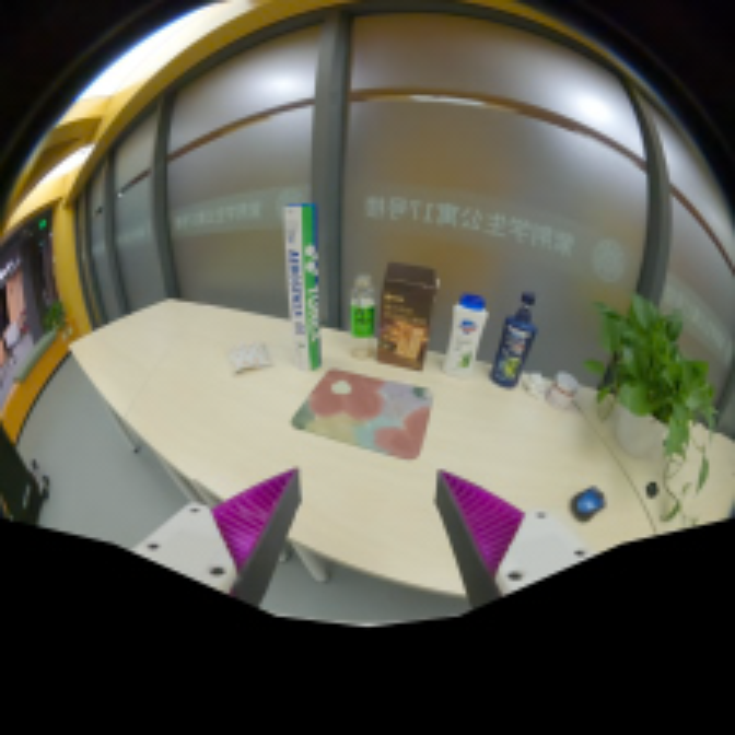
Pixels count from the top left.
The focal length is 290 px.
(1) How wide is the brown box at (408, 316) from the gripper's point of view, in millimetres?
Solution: 105 millimetres.
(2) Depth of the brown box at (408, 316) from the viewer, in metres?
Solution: 0.637 metres.
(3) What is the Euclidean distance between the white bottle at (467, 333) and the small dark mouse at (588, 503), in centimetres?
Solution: 45.3 centimetres.
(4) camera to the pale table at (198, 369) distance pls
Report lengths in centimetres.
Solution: 68.3 centimetres.
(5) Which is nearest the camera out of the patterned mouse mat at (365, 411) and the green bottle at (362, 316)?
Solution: The patterned mouse mat.
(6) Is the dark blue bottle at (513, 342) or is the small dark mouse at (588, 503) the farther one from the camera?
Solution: The dark blue bottle.
